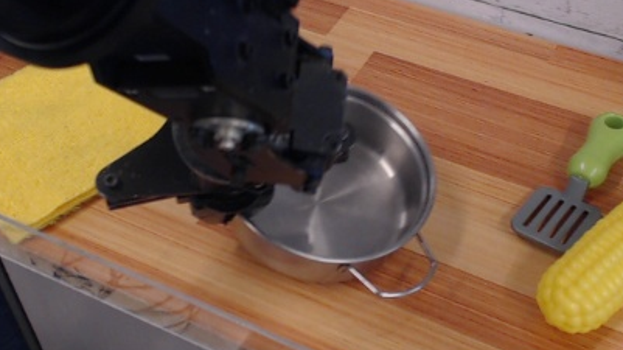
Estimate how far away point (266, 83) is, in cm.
24.3
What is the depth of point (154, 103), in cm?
24.4
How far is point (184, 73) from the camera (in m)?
0.229
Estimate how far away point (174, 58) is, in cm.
23.1
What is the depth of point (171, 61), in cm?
23.1
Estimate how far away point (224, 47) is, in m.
0.222
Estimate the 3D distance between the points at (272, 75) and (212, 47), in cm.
3.2
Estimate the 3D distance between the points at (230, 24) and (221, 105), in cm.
2.6
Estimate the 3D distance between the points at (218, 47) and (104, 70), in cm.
3.2
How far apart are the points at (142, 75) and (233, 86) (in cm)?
2.3
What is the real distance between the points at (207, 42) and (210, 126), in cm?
4.9
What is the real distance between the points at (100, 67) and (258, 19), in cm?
4.1
